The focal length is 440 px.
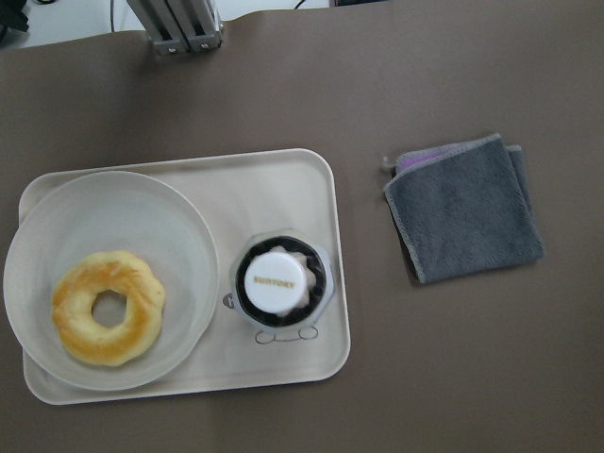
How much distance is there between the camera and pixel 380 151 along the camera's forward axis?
43.7cm

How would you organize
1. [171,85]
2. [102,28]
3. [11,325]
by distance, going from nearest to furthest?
[11,325] < [171,85] < [102,28]

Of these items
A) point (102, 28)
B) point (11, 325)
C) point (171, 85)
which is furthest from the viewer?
point (102, 28)

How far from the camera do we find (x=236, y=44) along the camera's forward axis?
0.451m

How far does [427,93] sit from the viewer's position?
0.442m

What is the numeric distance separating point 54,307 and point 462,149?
41.1 cm

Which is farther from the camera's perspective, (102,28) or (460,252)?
(102,28)

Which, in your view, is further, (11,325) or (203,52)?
(203,52)

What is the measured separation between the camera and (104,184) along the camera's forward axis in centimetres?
42.0

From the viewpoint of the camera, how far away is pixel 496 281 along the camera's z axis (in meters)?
0.421

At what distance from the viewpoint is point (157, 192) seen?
420mm

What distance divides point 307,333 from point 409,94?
0.259m

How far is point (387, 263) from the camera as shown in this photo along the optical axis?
1.395ft

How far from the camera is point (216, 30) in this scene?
16.80 inches

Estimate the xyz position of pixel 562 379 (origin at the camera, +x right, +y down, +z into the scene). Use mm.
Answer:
(245, 146, 410)

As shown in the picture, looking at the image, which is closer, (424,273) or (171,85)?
(424,273)

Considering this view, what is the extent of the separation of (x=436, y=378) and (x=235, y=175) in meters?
0.276

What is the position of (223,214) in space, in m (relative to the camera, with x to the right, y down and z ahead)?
(-0.079, -0.010, 0.431)

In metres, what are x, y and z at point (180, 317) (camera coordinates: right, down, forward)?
(-0.117, 0.089, 0.419)

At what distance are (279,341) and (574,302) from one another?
11.21 inches

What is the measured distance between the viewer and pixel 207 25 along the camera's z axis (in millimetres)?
414

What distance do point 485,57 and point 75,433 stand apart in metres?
0.548

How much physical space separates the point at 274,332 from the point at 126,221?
0.593 ft
